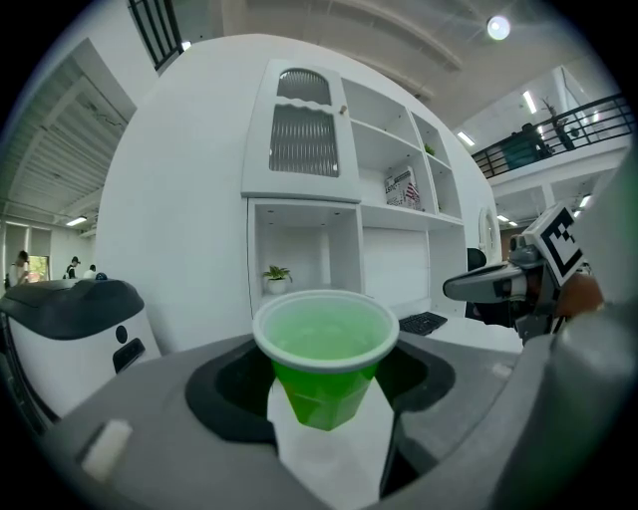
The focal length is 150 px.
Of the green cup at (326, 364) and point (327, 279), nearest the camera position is the green cup at (326, 364).
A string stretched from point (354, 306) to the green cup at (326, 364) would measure 5.5 centimeters.
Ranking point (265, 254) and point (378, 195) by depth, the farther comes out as point (378, 195).
